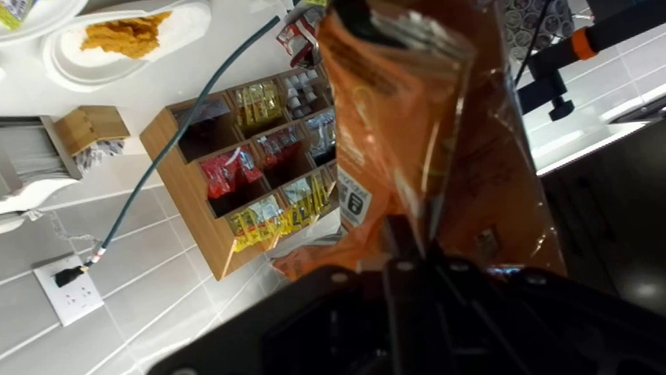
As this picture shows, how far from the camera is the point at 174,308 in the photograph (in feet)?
3.81

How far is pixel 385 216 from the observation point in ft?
0.53

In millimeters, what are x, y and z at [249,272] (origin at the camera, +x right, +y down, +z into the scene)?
(-289, 296, 1598)

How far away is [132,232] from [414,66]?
1108 mm

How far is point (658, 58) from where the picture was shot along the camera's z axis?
1779 millimetres

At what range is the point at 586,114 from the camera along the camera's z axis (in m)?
1.83

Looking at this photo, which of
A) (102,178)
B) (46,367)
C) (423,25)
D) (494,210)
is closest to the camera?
(423,25)

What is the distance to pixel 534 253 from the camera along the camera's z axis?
15.8cm

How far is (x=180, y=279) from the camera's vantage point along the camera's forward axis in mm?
1216

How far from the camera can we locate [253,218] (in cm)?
108.8

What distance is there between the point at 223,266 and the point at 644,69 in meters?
1.69

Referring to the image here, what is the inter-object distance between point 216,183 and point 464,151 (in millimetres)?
961

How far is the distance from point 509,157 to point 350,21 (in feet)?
0.21

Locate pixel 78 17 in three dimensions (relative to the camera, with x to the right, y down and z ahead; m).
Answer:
(-0.279, -0.186, 0.503)

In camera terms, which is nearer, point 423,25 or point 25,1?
point 423,25

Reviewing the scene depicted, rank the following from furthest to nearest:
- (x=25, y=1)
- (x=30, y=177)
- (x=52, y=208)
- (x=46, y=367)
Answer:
(x=52, y=208) > (x=46, y=367) > (x=30, y=177) > (x=25, y=1)

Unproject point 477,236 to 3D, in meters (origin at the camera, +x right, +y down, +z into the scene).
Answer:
(0.047, 0.016, 0.154)

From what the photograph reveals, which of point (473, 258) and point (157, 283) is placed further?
point (157, 283)

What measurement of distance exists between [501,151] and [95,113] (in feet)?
2.73

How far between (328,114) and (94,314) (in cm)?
78.9

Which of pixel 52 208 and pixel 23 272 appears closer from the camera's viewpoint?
pixel 23 272

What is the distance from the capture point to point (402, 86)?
13.1 cm

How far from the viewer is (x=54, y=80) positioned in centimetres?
60.9
